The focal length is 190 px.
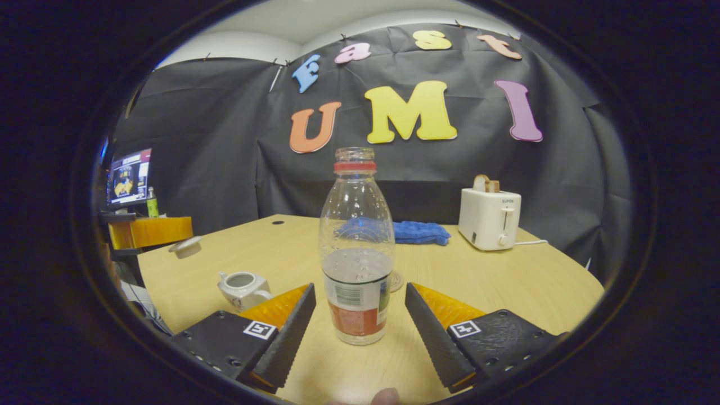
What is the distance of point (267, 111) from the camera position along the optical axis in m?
1.076

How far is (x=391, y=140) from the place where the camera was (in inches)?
26.31

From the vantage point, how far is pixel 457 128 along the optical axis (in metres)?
0.539

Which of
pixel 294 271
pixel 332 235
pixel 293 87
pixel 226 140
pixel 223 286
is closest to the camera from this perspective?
pixel 332 235

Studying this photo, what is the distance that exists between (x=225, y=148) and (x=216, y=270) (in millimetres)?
965

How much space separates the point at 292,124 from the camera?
0.940 m

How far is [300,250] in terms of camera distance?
464mm

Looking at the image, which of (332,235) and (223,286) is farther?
(223,286)

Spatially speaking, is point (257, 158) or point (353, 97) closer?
point (353, 97)

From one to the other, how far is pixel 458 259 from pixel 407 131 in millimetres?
548

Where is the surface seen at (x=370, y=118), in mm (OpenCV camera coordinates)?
(43, -440, 702)

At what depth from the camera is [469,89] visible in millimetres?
475

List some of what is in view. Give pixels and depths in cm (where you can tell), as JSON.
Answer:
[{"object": "water bottle", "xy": [356, 247]}, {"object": "pale wood-grain tabletop", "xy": [506, 281]}, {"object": "teapot lid", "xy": [186, 246]}, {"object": "boxy white toaster", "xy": [489, 217], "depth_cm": 36.4}]

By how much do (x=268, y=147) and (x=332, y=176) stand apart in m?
0.585

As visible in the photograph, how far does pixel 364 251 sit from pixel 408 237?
1.400 feet

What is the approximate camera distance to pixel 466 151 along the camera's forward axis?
53.8cm

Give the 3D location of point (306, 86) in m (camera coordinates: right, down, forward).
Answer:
(-0.360, -0.905, 0.904)

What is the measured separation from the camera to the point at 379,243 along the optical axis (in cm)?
12.6
